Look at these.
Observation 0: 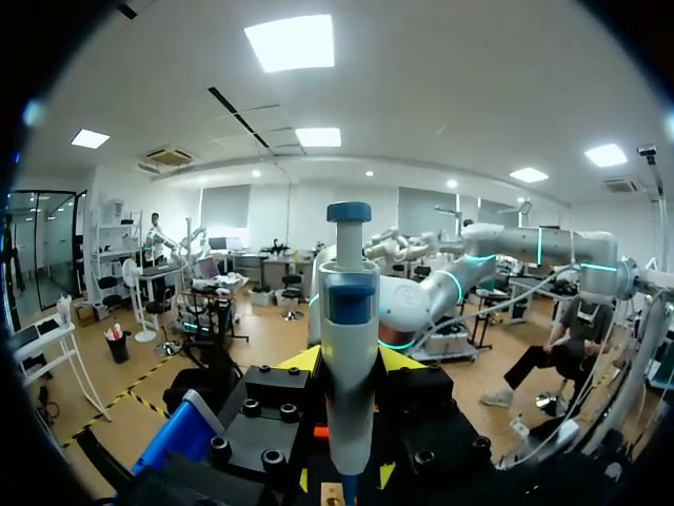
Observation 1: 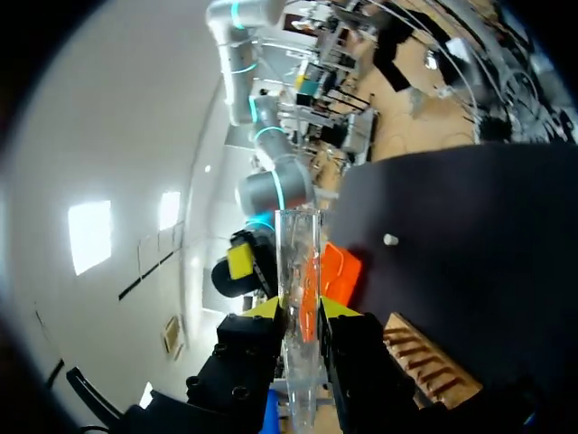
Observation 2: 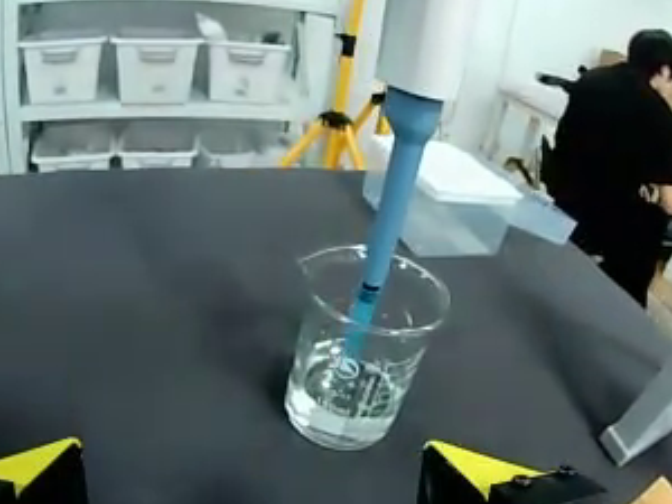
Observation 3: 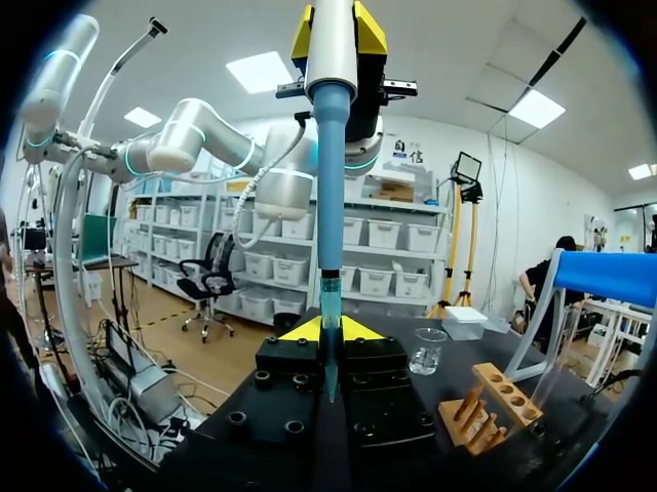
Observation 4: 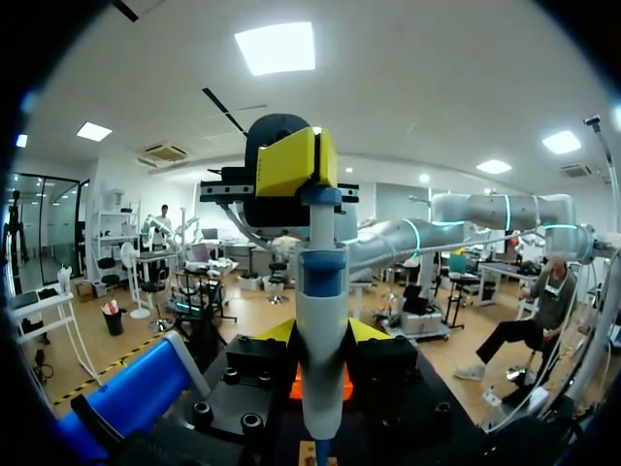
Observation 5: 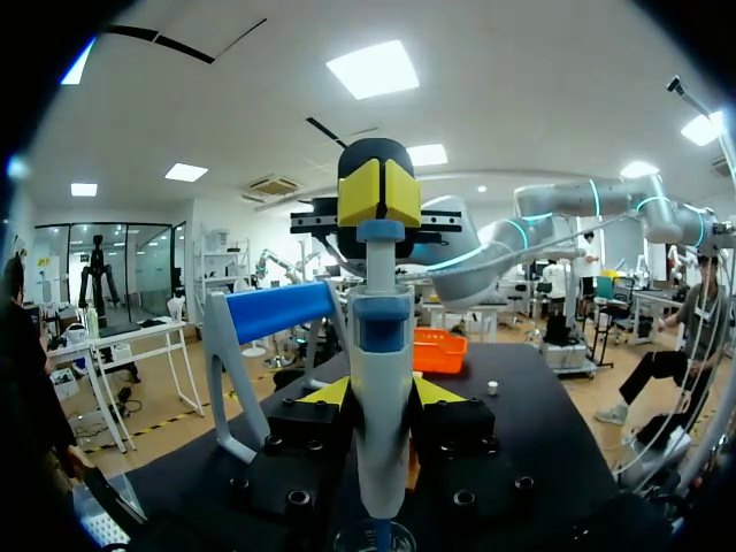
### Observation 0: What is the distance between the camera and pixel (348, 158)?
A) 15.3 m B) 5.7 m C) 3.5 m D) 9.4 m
C

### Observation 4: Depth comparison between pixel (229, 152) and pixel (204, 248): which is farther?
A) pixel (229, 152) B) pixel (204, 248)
A

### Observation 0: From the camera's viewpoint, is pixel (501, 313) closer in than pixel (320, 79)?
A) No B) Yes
A

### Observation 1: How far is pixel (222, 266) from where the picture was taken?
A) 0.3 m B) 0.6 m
A

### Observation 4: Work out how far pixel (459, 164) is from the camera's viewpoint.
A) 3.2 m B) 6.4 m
A

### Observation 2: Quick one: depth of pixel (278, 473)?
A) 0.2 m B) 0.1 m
A

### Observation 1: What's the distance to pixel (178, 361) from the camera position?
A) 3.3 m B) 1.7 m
A

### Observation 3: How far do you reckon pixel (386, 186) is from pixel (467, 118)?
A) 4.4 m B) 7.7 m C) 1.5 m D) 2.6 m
C

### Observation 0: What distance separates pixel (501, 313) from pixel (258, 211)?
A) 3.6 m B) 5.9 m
B

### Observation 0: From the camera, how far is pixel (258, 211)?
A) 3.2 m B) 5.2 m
B

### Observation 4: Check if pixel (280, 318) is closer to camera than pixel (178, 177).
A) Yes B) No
A

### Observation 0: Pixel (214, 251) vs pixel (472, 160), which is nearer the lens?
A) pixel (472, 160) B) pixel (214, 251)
A

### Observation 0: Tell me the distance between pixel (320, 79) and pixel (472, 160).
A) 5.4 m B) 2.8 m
B

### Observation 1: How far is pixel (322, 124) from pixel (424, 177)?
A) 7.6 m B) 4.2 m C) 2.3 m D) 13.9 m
C

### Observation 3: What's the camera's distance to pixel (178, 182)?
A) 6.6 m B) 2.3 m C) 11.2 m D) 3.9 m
B

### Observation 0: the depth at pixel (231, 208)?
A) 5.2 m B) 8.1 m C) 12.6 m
A

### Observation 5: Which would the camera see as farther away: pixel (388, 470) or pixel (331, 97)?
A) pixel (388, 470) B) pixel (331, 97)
B

